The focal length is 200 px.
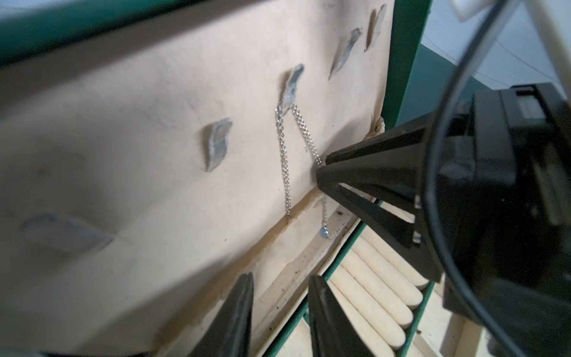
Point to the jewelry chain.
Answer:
(286, 173)

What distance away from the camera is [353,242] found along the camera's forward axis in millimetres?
167

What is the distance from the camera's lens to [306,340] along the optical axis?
0.440 ft

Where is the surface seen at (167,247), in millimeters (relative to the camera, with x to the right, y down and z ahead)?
(-43, 26, 74)

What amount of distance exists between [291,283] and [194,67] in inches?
5.59

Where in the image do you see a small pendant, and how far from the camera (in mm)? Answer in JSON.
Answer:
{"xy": [323, 232], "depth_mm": 168}

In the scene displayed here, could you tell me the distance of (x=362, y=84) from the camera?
0.426 ft

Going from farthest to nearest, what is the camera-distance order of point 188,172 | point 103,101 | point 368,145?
point 368,145 → point 188,172 → point 103,101

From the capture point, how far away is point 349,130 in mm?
146

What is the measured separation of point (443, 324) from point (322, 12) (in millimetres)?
218

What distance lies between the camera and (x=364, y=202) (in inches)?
4.86

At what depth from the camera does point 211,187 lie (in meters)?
0.079

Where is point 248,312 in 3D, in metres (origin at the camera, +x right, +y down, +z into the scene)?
(-0.014, 0.055, 0.084)

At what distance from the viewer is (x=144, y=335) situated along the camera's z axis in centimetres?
8.3

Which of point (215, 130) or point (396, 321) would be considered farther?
point (396, 321)

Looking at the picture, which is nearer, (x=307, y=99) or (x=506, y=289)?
(x=506, y=289)

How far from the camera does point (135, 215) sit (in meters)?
0.061

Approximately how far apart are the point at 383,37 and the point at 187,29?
123 mm

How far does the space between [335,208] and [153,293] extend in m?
0.133
